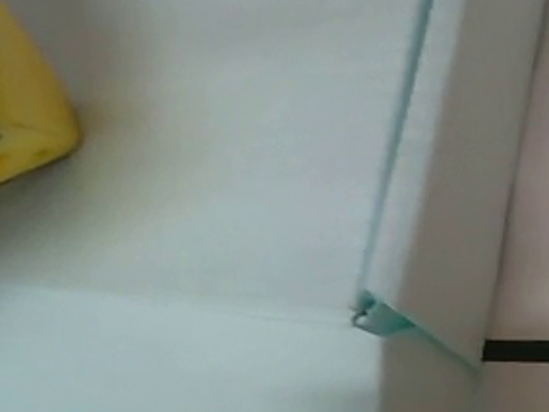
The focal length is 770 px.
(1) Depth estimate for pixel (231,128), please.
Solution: about 12.2 centimeters
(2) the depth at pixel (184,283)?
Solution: about 11.5 centimeters
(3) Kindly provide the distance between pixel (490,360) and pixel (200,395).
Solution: about 5.4 centimeters
